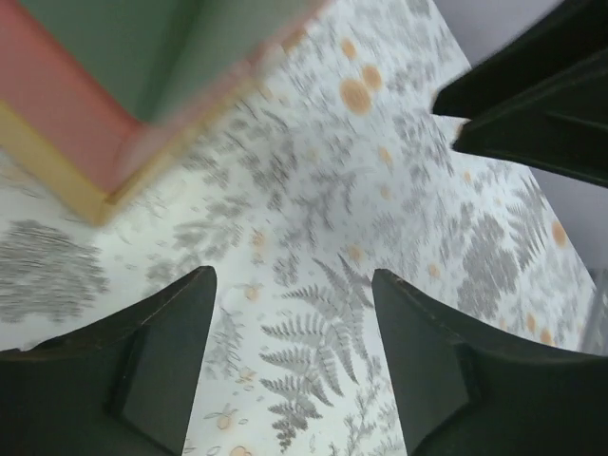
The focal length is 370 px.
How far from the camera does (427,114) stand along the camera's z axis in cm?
44.3

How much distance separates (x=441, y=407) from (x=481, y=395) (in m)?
0.021

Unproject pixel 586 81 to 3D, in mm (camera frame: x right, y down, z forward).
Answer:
(111, -57, 140)

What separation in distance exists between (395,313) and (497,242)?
41.0 cm

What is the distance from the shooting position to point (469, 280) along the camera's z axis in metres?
0.421

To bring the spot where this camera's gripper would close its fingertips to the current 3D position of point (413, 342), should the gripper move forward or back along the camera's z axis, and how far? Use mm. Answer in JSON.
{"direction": "back", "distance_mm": 47}

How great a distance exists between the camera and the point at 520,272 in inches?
18.94

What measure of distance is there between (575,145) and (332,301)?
0.671 feet

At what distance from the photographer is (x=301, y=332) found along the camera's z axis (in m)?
0.294

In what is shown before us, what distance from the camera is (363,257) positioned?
1.126 ft

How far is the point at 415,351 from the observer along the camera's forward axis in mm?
101

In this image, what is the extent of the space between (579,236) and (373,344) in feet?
1.592

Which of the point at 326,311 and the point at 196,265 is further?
the point at 326,311

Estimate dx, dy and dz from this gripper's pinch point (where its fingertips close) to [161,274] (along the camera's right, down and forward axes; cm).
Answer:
(-8.9, 1.0, 9.8)

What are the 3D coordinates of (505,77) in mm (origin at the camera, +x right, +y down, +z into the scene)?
(100, -73, 175)

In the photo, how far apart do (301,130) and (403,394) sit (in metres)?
0.264

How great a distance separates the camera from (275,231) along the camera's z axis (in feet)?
0.982

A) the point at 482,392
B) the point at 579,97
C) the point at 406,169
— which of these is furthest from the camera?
the point at 406,169

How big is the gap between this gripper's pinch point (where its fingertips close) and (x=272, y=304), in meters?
0.142

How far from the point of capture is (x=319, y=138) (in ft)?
1.129

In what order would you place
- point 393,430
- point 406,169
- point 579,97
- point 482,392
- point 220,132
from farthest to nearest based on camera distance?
point 406,169
point 393,430
point 220,132
point 579,97
point 482,392

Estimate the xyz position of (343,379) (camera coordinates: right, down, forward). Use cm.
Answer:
(3.9, 12.2, 30.6)

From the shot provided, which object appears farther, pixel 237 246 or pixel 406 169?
pixel 406 169

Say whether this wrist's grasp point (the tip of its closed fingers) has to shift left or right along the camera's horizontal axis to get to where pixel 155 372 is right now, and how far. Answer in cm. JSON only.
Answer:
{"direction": "left", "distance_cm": 3.3}

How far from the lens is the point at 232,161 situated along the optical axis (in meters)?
0.292

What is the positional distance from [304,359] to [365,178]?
7.10 inches

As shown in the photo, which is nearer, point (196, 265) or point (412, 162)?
point (196, 265)
